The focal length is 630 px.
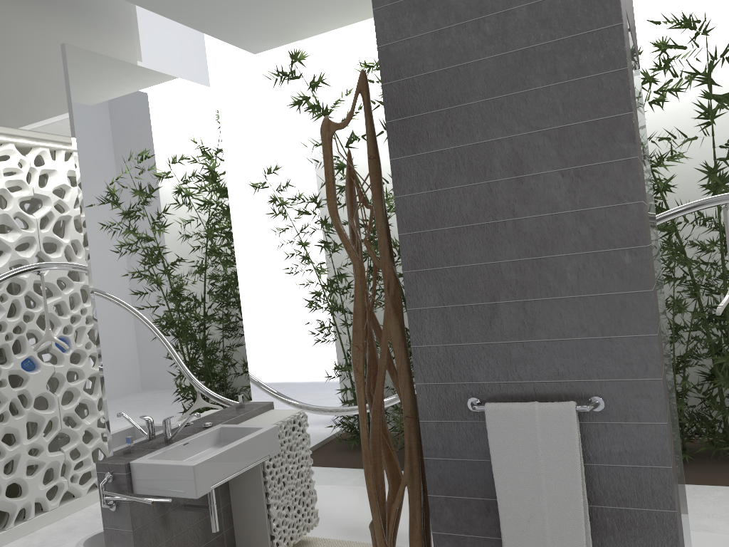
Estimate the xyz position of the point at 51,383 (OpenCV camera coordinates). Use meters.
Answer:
(-3.23, 1.13, 6.51)

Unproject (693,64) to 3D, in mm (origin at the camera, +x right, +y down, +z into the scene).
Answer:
(2810, -1787, 5400)

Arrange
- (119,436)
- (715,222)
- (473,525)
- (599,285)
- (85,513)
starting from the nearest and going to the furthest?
1. (599,285)
2. (473,525)
3. (119,436)
4. (715,222)
5. (85,513)

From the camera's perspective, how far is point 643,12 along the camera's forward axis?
18.2ft

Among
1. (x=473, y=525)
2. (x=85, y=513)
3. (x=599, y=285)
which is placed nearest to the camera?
(x=599, y=285)

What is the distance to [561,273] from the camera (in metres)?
2.00

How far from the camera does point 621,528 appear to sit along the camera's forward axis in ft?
6.44

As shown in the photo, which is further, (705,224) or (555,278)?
(705,224)

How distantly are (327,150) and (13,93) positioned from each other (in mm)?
3555

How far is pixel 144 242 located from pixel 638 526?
8.56 ft

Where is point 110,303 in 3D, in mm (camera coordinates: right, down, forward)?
(-1243, 148, 3092)

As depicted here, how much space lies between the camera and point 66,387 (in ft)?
17.6

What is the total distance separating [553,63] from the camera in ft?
6.47

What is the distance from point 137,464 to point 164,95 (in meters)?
2.00

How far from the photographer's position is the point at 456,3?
2.10m

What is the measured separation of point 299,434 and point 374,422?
141cm

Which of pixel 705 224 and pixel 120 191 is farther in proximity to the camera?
pixel 705 224

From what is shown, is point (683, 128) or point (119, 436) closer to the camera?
point (119, 436)

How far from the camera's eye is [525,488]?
2004 mm

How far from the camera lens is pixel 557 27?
6.43 feet

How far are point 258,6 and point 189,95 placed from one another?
1831mm

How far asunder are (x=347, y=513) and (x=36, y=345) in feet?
8.43

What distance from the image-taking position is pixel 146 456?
9.85 feet
